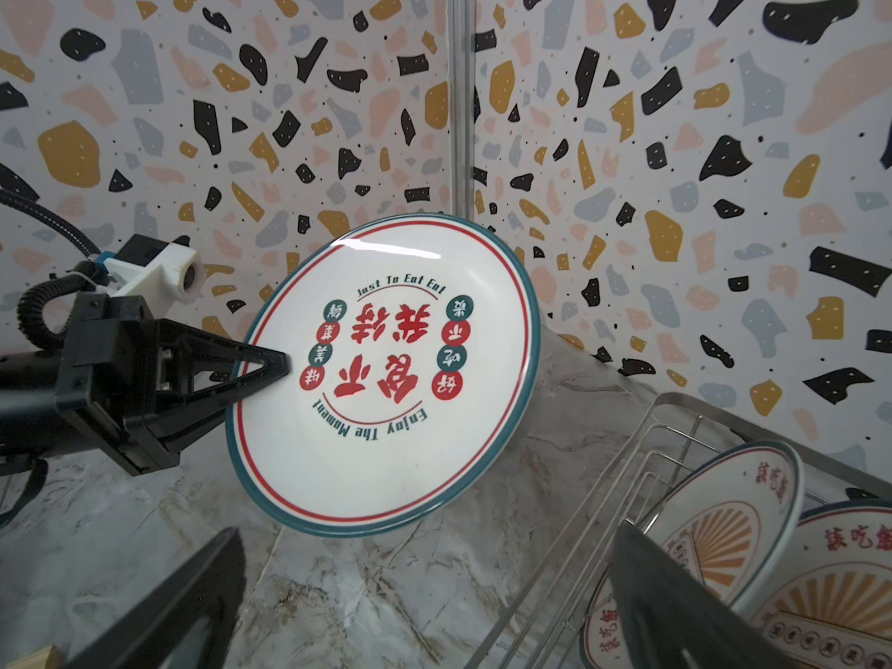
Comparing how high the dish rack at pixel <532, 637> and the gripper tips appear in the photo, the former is lower.
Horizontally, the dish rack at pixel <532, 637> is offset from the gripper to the right.
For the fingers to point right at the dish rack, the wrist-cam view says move down.
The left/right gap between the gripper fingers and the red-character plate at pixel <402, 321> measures 1.5 cm to the left.
